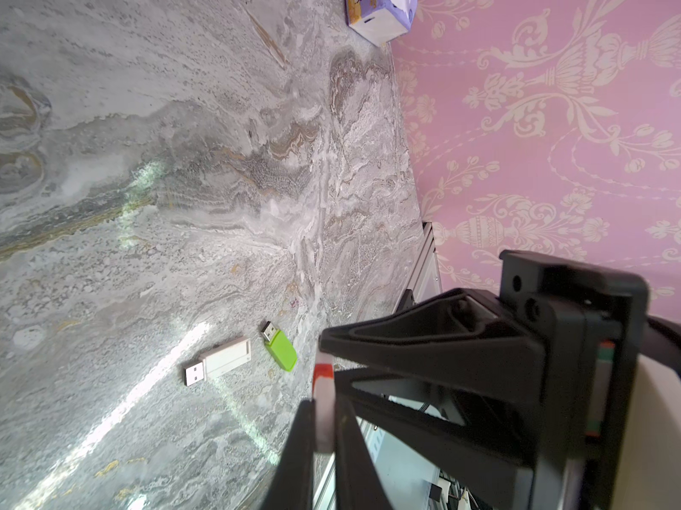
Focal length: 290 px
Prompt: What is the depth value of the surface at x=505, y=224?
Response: 651 mm

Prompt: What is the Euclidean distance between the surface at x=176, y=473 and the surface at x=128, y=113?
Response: 218 mm

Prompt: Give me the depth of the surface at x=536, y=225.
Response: 624 mm

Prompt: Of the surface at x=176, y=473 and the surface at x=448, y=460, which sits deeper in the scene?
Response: the surface at x=176, y=473

